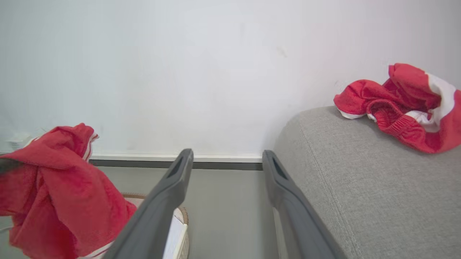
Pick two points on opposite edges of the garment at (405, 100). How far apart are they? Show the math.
Real span ≈ 9.8 cm
Endpoints: (391, 134), (420, 69)
Span in pixels = sqrt((420 - 391)^2 + (134 - 69)^2) = 71 px
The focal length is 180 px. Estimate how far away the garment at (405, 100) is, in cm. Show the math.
Distance from the camera = focal length * real span / span in pixels = 180 * 9.8 / 71 = 24.8 cm
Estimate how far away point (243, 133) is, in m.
0.616
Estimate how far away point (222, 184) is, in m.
0.663
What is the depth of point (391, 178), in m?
0.207
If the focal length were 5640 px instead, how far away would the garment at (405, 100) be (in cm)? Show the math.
Distance from the camera = focal length * real span / span in pixels = 5640 * 9.8 / 71 = 778.5 cm
